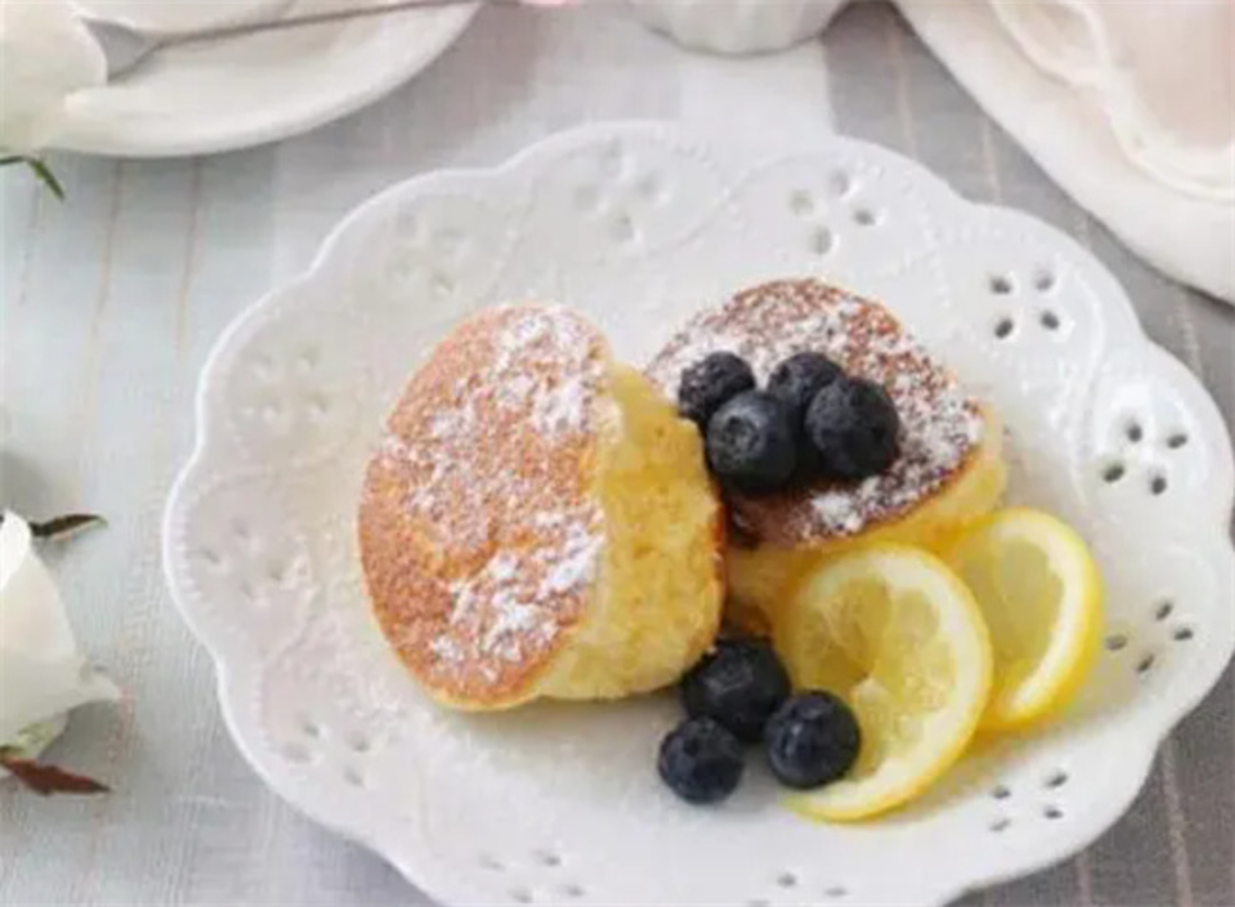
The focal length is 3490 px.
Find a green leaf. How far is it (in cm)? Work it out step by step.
Location: (65, 525)
Edges: (31, 531), (103, 520)
Size in the image = √((103 − 31)² + (531 − 520)²) = 73 px
Actual size ≈ 1.5 cm
Distance from the camera = focal length × actual size / size in the image = 3490 × 1.5 / 73 = 71.7 cm
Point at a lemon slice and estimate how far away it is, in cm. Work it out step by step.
Location: (890, 670)
Edges: (884, 544), (893, 807)
Size in the image = √((893 − 884)² + (807 − 544)²) = 263 px
Actual size ≈ 4.8 cm
Distance from the camera = focal length × actual size / size in the image = 3490 × 4.8 / 263 = 63.7 cm
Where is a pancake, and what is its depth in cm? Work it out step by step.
Location: (538, 520)
Edges: (481, 314), (588, 698)
Size in the image = √((588 − 481)² + (698 − 314)²) = 399 px
Actual size ≈ 7.4 cm
Distance from the camera = focal length × actual size / size in the image = 3490 × 7.4 / 399 = 64.7 cm
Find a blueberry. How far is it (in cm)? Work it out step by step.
Location: (738, 687)
Edges: (683, 696), (787, 677)
Size in the image = √((787 − 683)² + (696 − 677)²) = 106 px
Actual size ≈ 2.0 cm
Distance from the camera = focal length × actual size / size in the image = 3490 × 2.0 / 106 = 65.8 cm
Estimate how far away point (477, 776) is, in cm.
64.3
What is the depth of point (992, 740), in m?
0.644
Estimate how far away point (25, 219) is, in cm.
77.5
